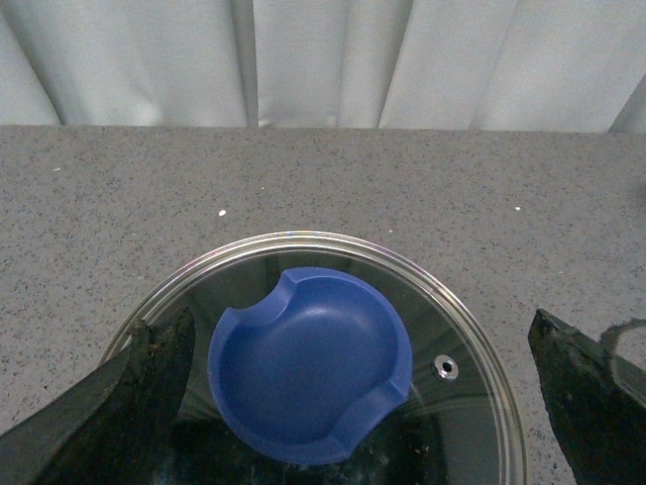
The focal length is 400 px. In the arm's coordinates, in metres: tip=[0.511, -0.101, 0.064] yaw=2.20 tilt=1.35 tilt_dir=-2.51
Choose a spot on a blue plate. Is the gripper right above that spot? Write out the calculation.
Blue plate: pixel (310, 364)
Where the gripper would land: (349, 382)
Offset right in the image ≈ -0.012 m
Offset up in the image ≈ 0.005 m
Image right, in the arm's axes = (cos(yaw), sin(yaw)) = (cos(2.20), sin(2.20)) = (-0.589, 0.808)
Image up, in the arm's axes = (-sin(yaw), cos(yaw)) = (-0.808, -0.589)
Move = offset right * image right + offset up * image up = -0.012 * (-0.589, 0.808) + 0.005 * (-0.808, -0.589) = (0.003, -0.013) m
Target = tip + move = (0.511, -0.101) + (0.003, -0.013) = (0.514, -0.114) m
Distance to move = sqrt(0.003^2 + (-0.013)^2) = 0.013 m
Lined up (within 0.02 m)? 0.013 < 0.02, so yes
